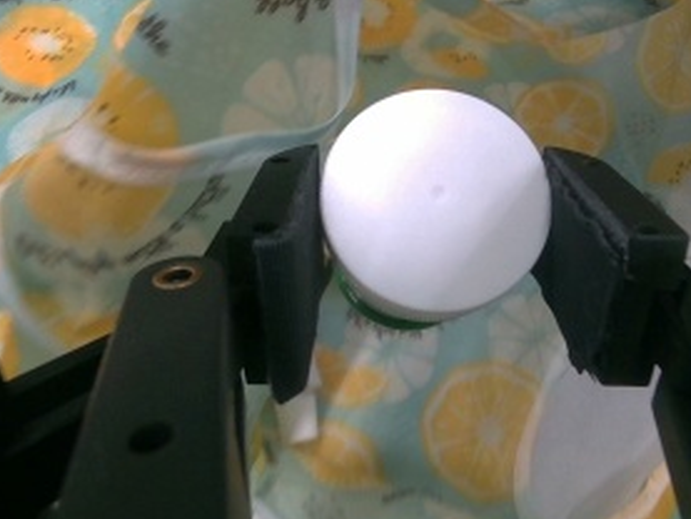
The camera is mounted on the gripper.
required jaw opening for the white-capped bottle located at <432, 205>: 3.7 cm
